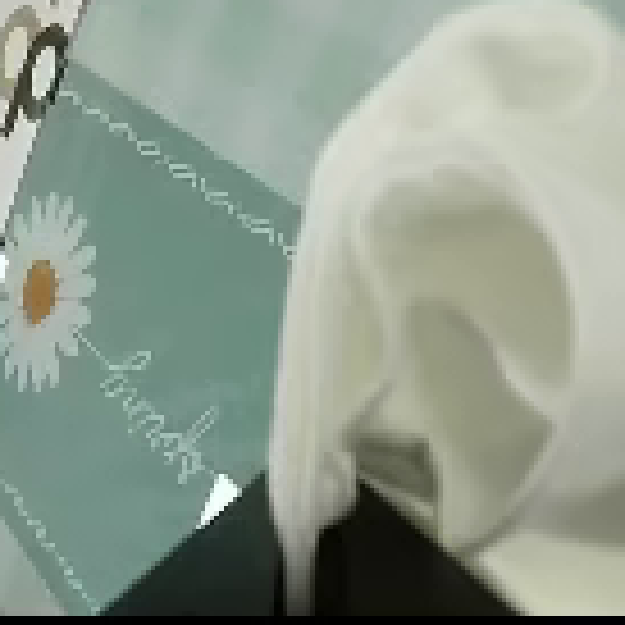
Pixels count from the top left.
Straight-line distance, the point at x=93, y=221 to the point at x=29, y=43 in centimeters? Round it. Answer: around 15 centimeters
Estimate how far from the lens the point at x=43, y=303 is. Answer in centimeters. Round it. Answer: around 62 centimeters
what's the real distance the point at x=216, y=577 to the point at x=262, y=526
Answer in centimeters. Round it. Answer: around 2 centimeters
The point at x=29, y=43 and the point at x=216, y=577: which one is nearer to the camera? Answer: the point at x=216, y=577
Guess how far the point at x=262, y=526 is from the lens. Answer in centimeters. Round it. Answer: around 16 centimeters
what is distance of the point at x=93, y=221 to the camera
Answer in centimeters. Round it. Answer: around 59 centimeters
